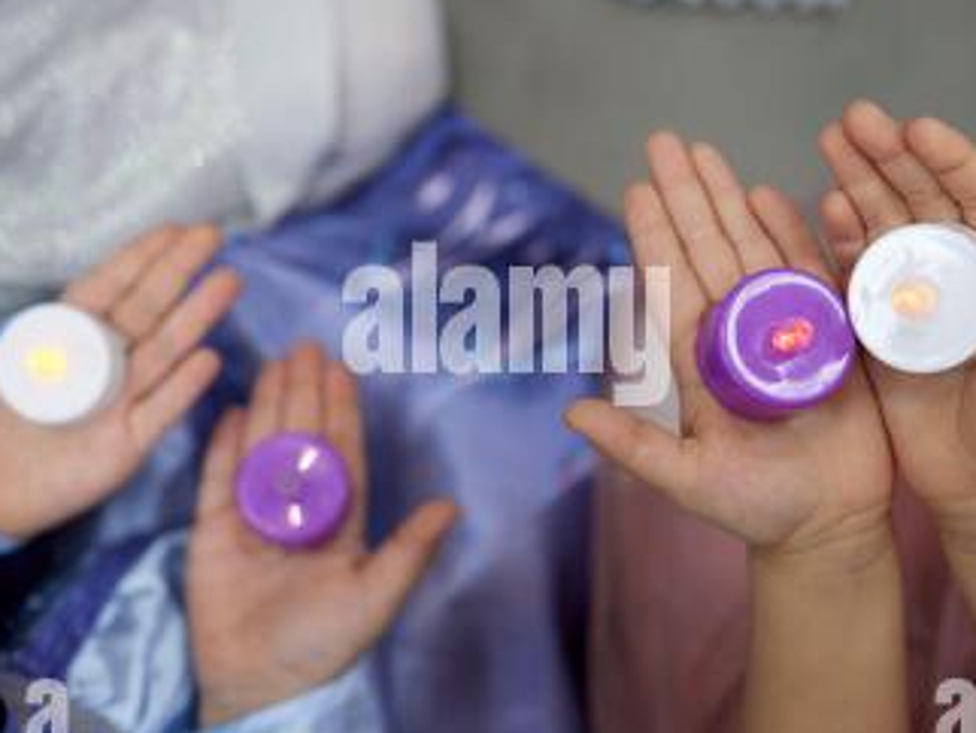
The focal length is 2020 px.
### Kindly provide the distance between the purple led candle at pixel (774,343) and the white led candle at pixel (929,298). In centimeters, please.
3.9

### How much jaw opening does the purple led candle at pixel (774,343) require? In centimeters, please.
3.9

